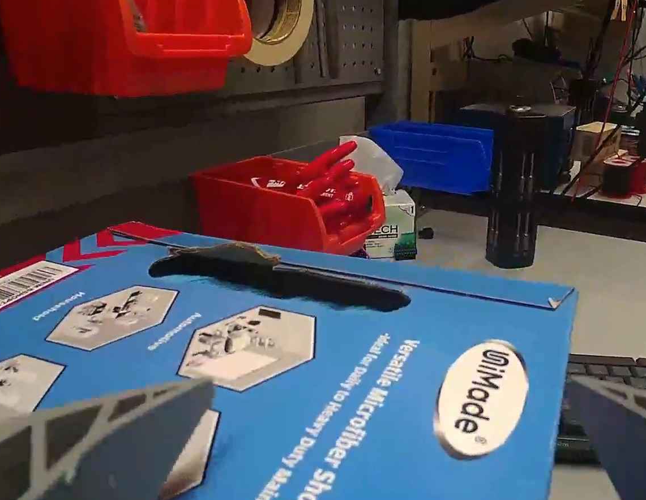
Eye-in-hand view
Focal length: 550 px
1. Estimate how far from the lens pixel (x=64, y=38) is.
[A] 48.1 centimeters [B] 34.3 centimeters
[B]
2. Estimate how far from the lens pixel (x=137, y=72) is.
[A] 32.8 centimeters [B] 19.1 centimeters
[A]
3. Estimate how far from the lens pixel (x=371, y=80) is.
[A] 49.5 centimeters [B] 82.8 centimeters
[B]
4. Estimate how far from the lens pixel (x=232, y=485) is.
[A] 18.8 centimeters [B] 12.2 centimeters [C] 5.2 centimeters [D] 7.9 centimeters
[B]
